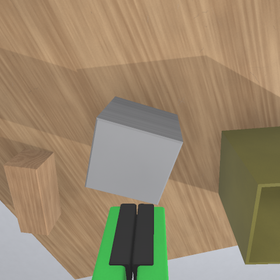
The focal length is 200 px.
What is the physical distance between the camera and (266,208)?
7.55 inches

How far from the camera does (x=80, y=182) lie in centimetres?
23.7

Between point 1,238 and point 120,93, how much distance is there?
207.1cm

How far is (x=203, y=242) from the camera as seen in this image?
26.3 centimetres

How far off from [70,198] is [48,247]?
0.356ft

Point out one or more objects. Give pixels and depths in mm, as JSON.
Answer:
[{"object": "block", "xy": [134, 150], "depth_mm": 140}]

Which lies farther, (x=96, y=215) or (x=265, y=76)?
(x=96, y=215)

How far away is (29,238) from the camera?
167.4cm

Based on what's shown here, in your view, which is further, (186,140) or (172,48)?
(186,140)

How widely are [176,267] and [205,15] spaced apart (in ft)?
6.456

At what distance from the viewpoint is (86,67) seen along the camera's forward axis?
0.178 m

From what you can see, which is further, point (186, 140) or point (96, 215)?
point (96, 215)

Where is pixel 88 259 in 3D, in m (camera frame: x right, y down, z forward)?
(-0.076, 0.179, 0.302)

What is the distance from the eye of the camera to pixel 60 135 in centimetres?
21.1

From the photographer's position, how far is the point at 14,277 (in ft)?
6.408

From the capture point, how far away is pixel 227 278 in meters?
1.689

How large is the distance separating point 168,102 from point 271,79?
0.304 feet

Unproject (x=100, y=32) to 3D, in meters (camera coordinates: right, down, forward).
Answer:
(-0.032, -0.088, 0.164)
